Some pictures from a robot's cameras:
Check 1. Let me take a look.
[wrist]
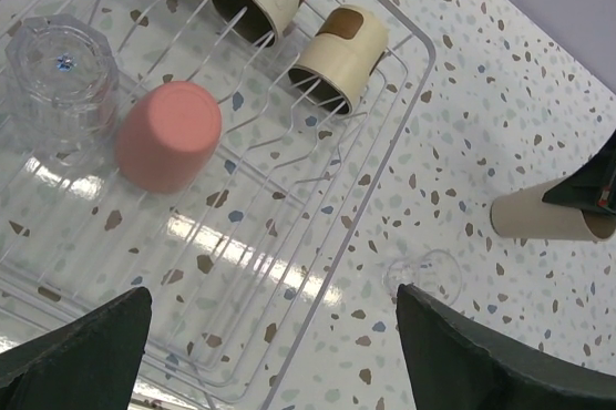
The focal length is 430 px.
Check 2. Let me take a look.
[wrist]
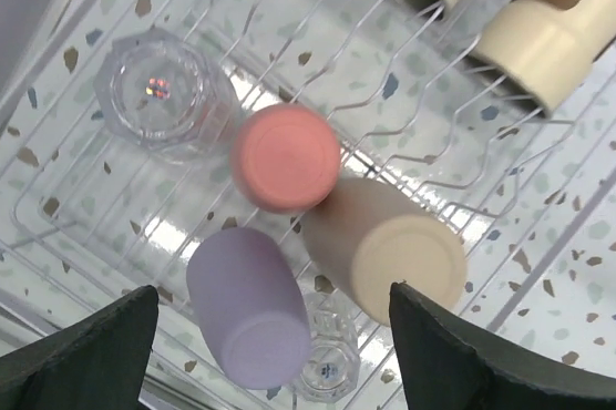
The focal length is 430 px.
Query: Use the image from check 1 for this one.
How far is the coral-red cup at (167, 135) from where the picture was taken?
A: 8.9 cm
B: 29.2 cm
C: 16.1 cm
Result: B
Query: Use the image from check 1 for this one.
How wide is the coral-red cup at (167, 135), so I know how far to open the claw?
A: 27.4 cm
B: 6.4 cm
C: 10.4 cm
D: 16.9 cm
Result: B
